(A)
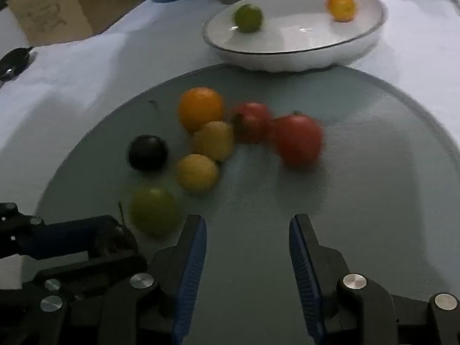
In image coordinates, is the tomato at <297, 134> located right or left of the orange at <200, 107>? Right
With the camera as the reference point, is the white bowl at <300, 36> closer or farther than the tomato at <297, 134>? Farther
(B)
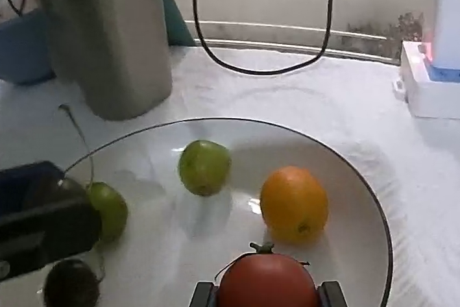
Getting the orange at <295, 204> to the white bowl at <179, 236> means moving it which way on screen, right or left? Left
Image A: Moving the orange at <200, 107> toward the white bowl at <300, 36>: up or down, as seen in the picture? Up
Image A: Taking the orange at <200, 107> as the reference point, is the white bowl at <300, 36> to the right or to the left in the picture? Right
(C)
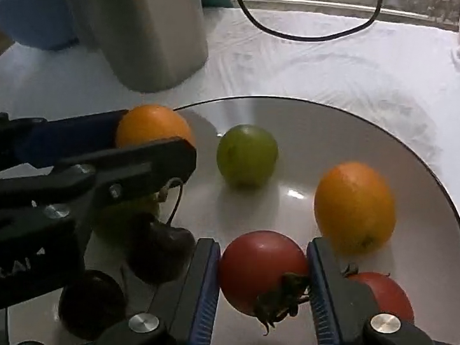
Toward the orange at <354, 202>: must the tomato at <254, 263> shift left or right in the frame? Right
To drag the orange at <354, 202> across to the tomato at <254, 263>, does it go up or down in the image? Down
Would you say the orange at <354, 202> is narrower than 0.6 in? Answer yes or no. No
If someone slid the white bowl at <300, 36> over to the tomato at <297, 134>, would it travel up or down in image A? Down
